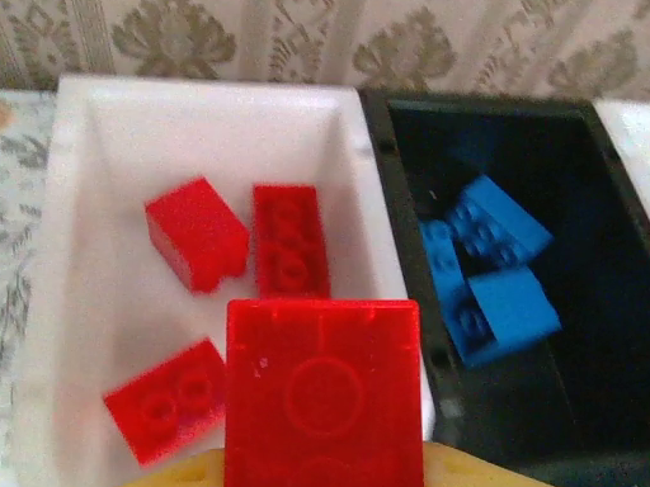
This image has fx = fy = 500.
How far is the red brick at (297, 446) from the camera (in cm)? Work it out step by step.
True size ≈ 3.1 cm
Edge pixels: (225, 446), (422, 446)
Size in pixels = 422 - 225 = 197 px
Depth = focal length × true size / size in pixels = 500 × 3.1 / 197 = 7.9 cm
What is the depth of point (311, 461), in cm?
7.8
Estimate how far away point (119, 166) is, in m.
0.221
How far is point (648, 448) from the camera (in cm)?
20.1
